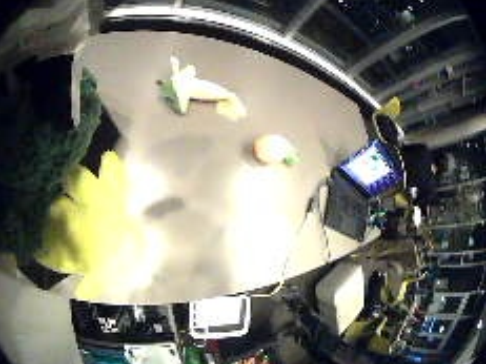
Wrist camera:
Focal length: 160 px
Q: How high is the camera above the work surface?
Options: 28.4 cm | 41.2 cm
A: 41.2 cm
